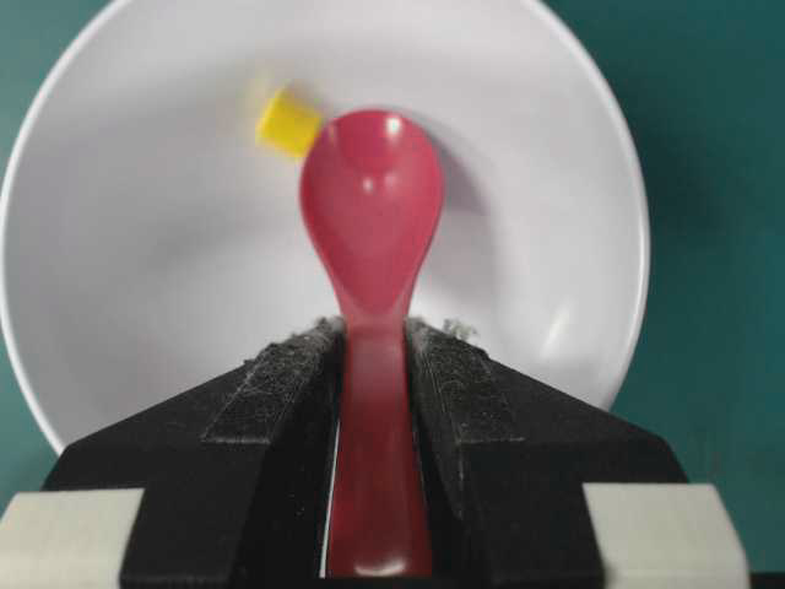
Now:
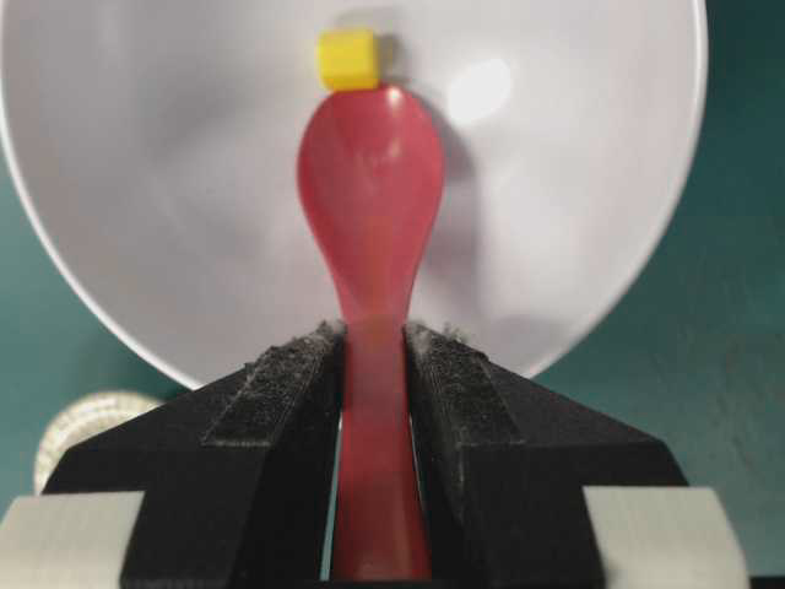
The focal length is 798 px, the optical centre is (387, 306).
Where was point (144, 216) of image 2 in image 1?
[109, 360]
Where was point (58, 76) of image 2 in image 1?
[58, 221]
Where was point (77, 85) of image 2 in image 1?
[73, 231]
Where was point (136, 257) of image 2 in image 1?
[96, 397]
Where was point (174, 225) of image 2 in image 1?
[136, 373]
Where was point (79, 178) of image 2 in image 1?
[56, 315]
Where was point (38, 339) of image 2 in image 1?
out of view
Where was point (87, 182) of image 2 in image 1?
[64, 320]
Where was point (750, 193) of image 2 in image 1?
[664, 411]
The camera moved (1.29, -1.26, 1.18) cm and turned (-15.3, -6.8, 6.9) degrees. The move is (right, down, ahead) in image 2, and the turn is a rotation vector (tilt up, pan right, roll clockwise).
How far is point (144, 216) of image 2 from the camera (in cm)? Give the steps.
Match in image 1: (109, 360)
Lens distortion: small
With the camera's turn undone = (109, 360) rotated by (15.3, 6.8, -6.9) degrees = (204, 174)
Shift in x = 204 - 144 = 60 px
Pixels from centre = 204 - 387 = -183 px
Depth = (focal length * move right - pixels from centre * move ahead) / shift = (798 * 1.29 - (-183) * 1.18) / 60 = (1029.42 - (-215.94)) / 60 = 1245.36 / 60 = 20.8 cm
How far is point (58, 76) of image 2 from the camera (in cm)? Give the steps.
Match in image 1: (58, 221)
Lens distortion: small
With the camera's turn undone = (58, 221) rotated by (15.3, 6.8, -6.9) degrees = (128, 39)
Shift in x = 128 - 58 = 70 px
Pixels from centre = 128 - 387 = -259 px
Depth = (focal length * move right - pixels from centre * move ahead) / shift = (798 * 1.29 - (-259) * 1.18) / 70 = (1029.42 - (-305.62)) / 70 = 1335.04 / 70 = 19.1 cm
